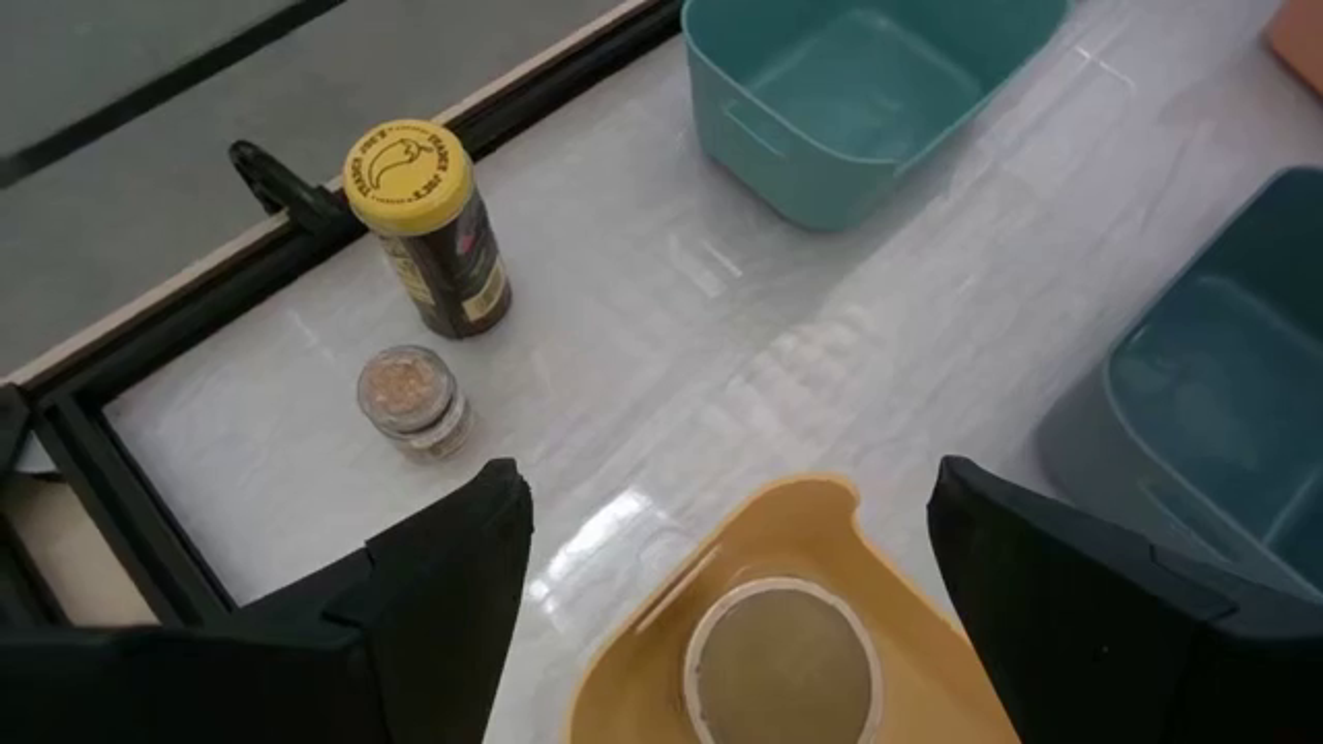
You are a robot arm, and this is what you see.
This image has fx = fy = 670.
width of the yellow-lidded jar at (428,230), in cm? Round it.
5cm
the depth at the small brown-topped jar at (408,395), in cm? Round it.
29cm
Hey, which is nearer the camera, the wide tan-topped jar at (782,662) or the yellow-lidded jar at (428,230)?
The wide tan-topped jar
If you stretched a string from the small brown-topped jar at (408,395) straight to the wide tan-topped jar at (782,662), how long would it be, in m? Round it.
0.19m
